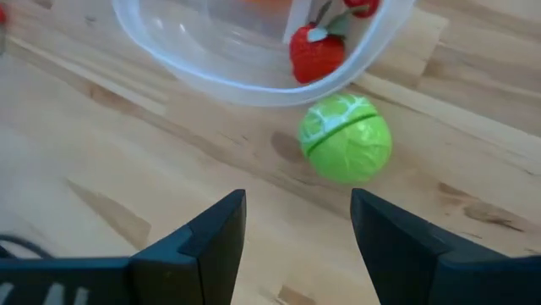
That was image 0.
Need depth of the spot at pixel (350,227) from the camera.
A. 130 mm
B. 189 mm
B
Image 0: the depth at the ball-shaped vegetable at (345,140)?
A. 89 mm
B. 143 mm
B
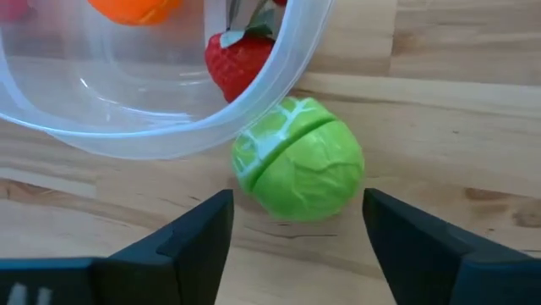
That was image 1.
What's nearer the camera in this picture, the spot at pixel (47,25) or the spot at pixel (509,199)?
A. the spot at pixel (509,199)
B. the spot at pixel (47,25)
A
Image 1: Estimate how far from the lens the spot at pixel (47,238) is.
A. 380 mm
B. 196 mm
B
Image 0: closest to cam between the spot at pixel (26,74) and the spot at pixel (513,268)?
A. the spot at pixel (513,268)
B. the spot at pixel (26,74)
A
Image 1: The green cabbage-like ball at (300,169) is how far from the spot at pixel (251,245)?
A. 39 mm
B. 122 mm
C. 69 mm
C
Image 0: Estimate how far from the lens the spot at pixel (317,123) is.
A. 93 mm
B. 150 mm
B
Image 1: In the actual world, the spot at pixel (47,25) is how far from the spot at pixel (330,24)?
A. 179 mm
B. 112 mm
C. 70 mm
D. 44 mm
A
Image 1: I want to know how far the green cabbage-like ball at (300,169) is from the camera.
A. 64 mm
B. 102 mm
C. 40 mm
B
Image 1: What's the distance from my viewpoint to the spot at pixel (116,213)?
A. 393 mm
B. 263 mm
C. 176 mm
C
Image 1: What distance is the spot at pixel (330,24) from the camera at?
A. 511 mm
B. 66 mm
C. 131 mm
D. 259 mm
C
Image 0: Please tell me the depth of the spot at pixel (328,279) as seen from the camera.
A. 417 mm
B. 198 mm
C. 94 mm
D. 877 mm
B
